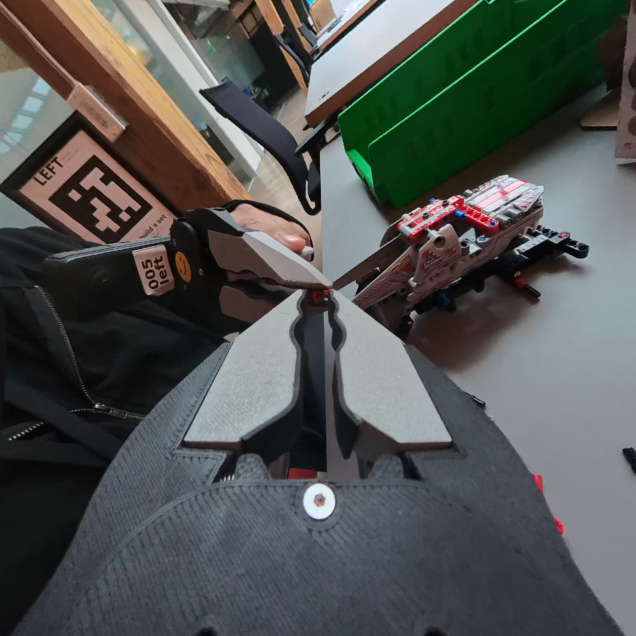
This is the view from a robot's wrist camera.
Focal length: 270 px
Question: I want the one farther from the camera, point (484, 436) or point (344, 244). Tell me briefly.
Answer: Looks like point (344, 244).

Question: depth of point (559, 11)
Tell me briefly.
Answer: Maybe 9.9 inches.

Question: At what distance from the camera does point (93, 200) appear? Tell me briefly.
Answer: 25.5 inches, roughly.

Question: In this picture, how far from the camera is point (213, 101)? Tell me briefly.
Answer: Depth: 41.1 inches.

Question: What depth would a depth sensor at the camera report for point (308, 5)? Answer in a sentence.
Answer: It's about 181.2 inches away.

